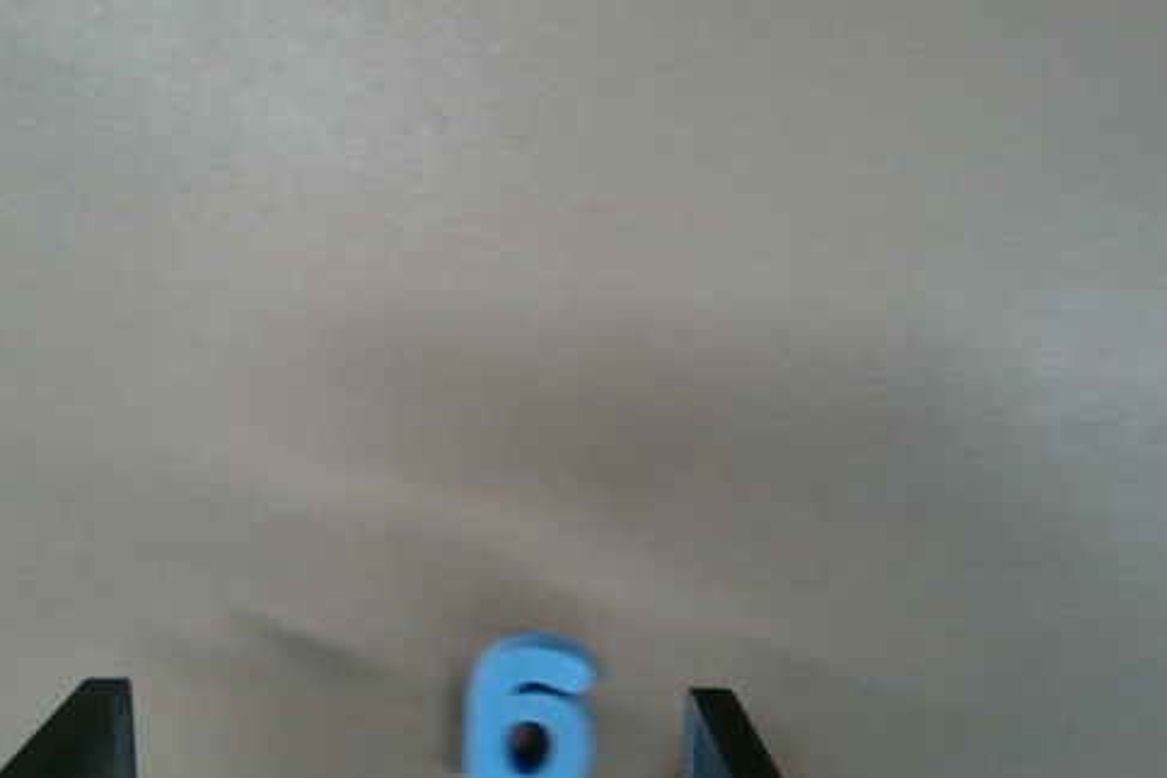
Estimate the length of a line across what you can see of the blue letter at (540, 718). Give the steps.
Actual span ≈ 2.4 cm
Edge pixels: (468, 717), (589, 720)
Span in pixels = √((589 − 468)² + (720 − 717)²) = 121 px
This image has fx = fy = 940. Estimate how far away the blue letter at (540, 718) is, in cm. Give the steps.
Depth = focal length × actual span / span in pixels = 940 × 2.4 / 121 = 18.6 cm
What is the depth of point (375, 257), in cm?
18.1
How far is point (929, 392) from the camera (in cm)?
17.7
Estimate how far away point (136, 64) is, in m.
0.179
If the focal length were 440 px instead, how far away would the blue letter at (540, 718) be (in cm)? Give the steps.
Depth = focal length × actual span / span in pixels = 440 × 2.4 / 121 = 8.7 cm
